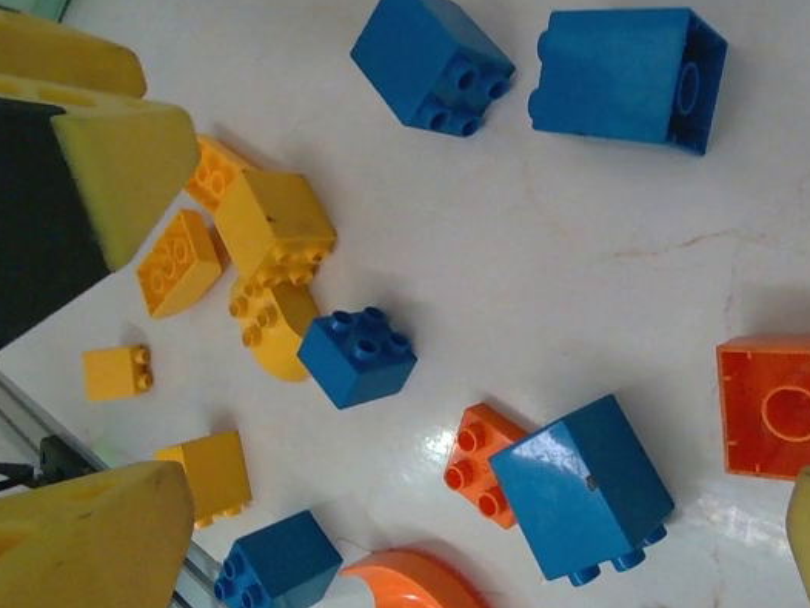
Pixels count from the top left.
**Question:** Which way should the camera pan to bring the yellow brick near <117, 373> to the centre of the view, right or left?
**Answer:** Left.

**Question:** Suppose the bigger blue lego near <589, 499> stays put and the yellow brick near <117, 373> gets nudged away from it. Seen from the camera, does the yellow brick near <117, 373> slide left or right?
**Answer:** Left.

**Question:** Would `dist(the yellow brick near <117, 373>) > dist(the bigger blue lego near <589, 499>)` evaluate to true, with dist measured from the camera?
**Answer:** Yes.

